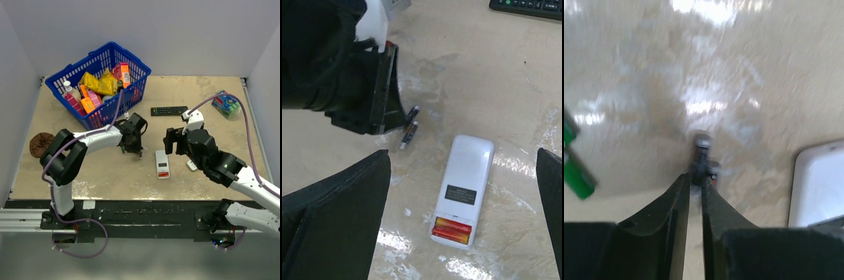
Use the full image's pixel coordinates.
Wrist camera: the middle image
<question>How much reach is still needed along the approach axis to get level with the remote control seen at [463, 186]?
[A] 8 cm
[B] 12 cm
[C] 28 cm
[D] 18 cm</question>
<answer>[A] 8 cm</answer>
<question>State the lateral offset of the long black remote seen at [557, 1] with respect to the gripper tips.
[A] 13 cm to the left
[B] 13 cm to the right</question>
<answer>[B] 13 cm to the right</answer>
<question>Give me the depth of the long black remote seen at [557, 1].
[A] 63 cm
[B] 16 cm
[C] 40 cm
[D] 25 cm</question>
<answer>[C] 40 cm</answer>
